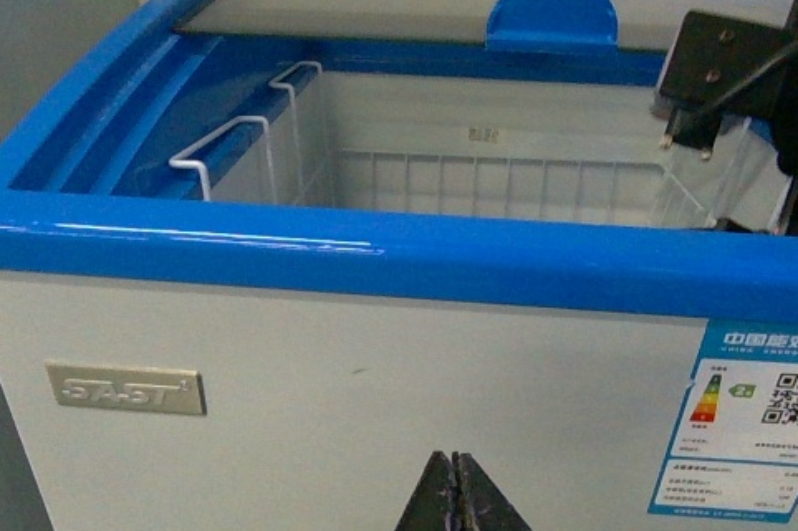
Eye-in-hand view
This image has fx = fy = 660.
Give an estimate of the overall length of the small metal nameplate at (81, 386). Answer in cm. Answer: 6.7 cm
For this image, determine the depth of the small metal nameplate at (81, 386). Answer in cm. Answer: 28.6 cm
